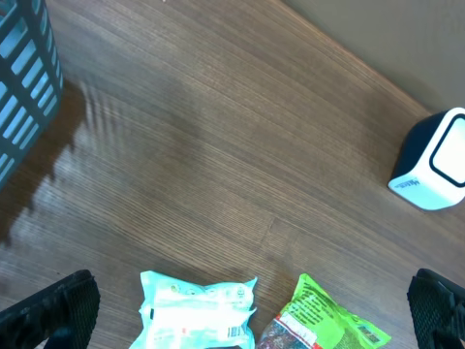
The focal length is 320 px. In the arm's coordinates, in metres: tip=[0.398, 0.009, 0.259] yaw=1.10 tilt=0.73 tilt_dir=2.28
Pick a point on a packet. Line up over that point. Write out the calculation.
Packet: at (195, 315)
Spot straight below the gripper: (176, 252)
Gap right in the picture ≈ 0.019 m
Gap up in the picture ≈ -0.060 m
Picture right, in the arm's axes = (cos(yaw), sin(yaw)) = (cos(1.10), sin(1.10)) = (0.454, 0.891)
Picture up, in the arm's axes = (-sin(yaw), cos(yaw)) = (-0.891, 0.454)
Move = gap right × picture right + gap up × picture up = 0.019 × (0.454, 0.891) + (-0.060) × (-0.891, 0.454) = (0.062, -0.010) m
Target = tip + move = (0.398, 0.009) + (0.062, -0.010) = (0.460, -0.001) m
Distance to move = √(0.062² + (-0.010)²) = 0.063 m
Already lined up (within 0.02 m)? 0.063 ≥ 0.02, so no
